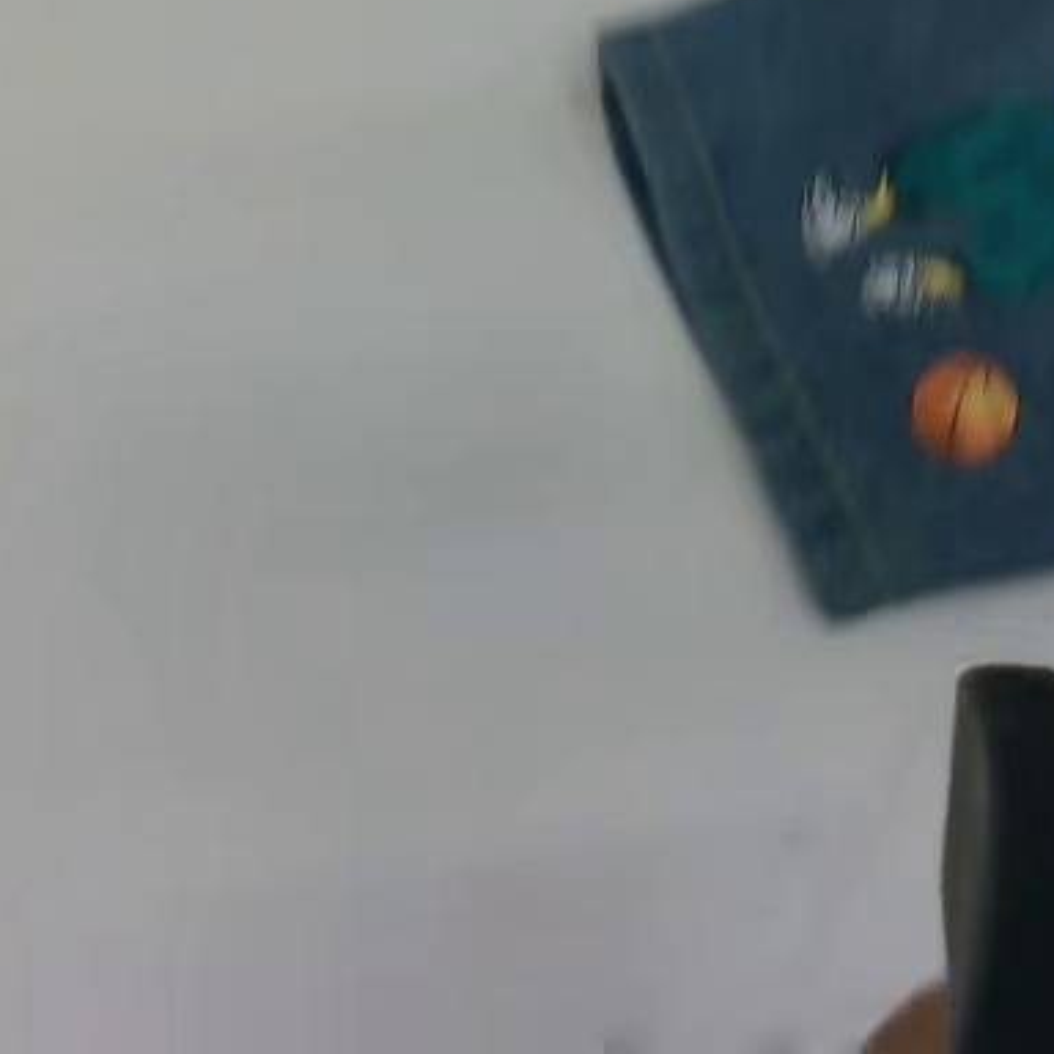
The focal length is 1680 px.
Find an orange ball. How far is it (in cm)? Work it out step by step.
Position in the image: (967, 396)
Edges: (964, 355), (964, 465)
Size in pixels = 465 - 355 = 110 px
True size ~ 3.1 cm
Depth = focal length * true size / size in pixels = 1680 * 3.1 / 110 = 47.3 cm
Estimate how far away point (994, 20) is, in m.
0.49
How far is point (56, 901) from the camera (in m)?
0.41
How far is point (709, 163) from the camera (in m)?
0.48
